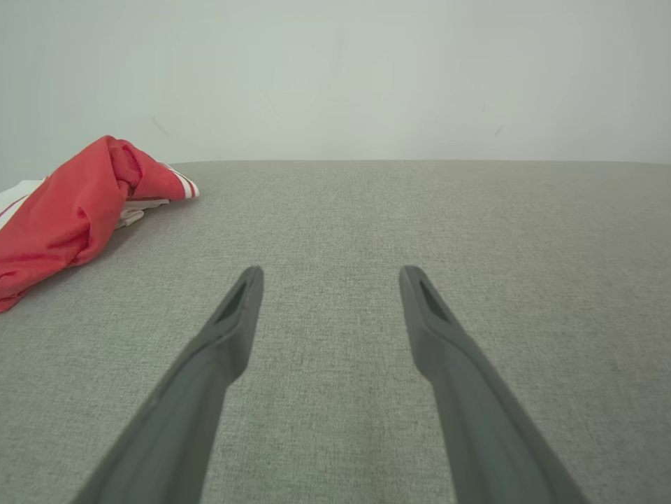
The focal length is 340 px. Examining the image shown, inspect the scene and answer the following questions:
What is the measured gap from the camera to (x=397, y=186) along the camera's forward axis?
36.5 centimetres

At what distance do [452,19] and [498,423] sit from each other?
0.597 metres

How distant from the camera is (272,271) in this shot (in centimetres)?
25.4

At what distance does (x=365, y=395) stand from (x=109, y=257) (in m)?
0.244

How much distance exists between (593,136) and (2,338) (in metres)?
0.814

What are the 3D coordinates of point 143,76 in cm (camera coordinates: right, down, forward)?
(-31.5, -28.8, 54.4)

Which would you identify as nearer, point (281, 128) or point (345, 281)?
point (345, 281)

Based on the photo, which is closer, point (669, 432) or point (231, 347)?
point (231, 347)

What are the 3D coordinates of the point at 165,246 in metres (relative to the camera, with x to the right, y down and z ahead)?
(-0.148, -0.005, 0.287)

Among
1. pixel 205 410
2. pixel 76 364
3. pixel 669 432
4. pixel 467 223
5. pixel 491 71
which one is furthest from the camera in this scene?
pixel 491 71

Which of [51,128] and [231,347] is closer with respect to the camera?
[231,347]

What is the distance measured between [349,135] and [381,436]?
518mm

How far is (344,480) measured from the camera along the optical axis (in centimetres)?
15.1

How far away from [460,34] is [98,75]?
0.580m

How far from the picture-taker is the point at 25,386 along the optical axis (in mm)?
187

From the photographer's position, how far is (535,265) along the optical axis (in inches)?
9.85

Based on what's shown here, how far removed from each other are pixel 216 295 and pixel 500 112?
55.4cm

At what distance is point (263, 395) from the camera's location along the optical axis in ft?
0.594

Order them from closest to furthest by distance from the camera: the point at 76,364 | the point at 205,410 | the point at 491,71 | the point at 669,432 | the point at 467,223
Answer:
the point at 205,410, the point at 669,432, the point at 76,364, the point at 467,223, the point at 491,71

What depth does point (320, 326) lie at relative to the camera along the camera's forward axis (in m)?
0.213

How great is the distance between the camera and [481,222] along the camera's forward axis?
0.297 metres

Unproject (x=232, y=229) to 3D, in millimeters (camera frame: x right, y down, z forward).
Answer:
(-94, -20, 303)

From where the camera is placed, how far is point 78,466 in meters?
0.155
